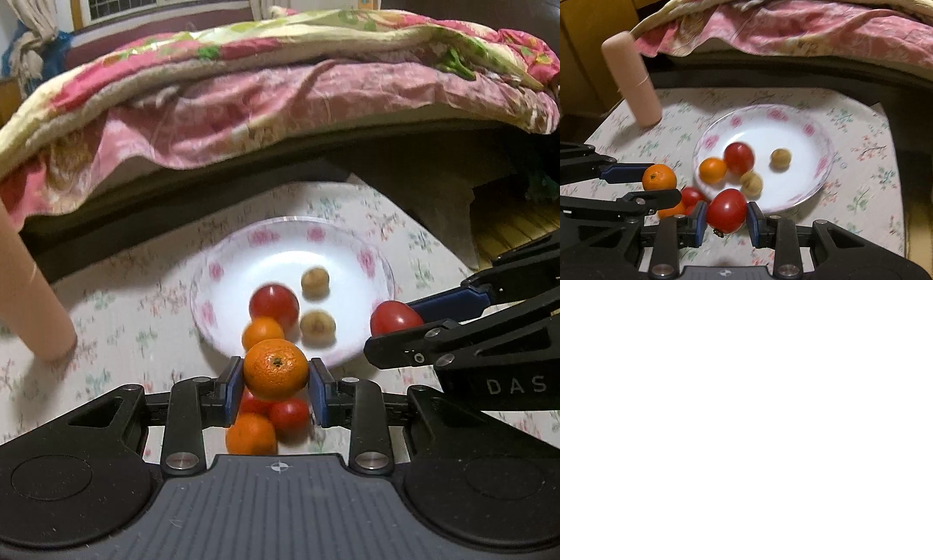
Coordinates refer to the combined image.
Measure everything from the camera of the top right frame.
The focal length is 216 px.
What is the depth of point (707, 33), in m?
0.326
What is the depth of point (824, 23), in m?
0.278
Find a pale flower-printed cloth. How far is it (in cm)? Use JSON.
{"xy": [867, 176], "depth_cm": 24.6}
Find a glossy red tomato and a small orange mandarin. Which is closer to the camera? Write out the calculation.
Glossy red tomato: pixel (726, 210), depth ≈ 14.0 cm
Small orange mandarin: pixel (713, 171), depth ≈ 25.3 cm
Comparison: 14.0 < 25.3
Answer: glossy red tomato
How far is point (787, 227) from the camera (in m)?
0.093
